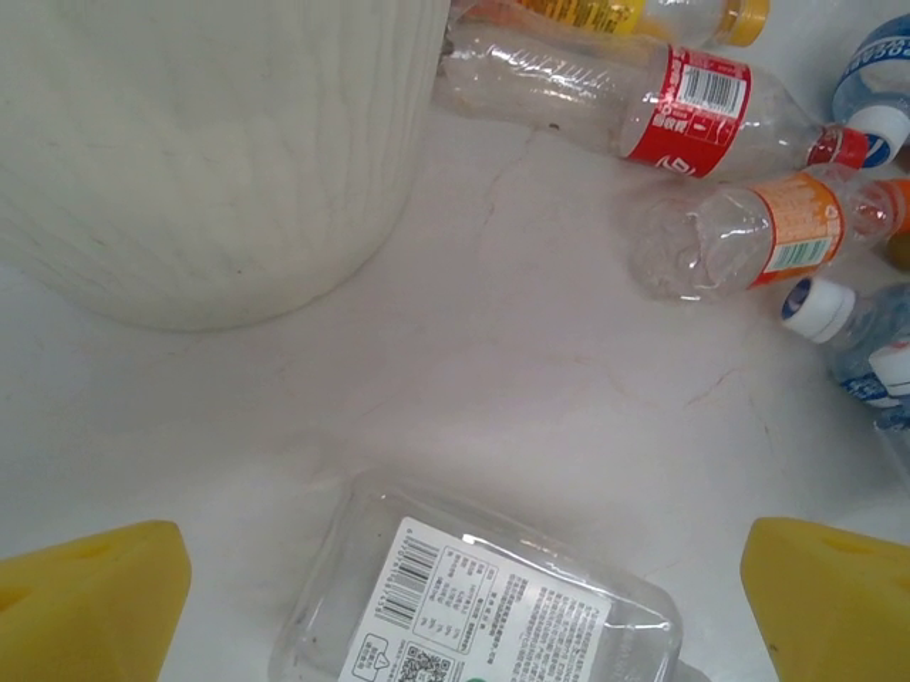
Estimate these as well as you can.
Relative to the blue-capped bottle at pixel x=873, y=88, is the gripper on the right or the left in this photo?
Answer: left
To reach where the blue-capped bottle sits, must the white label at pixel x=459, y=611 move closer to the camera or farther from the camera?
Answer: farther
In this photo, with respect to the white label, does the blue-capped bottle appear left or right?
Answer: right
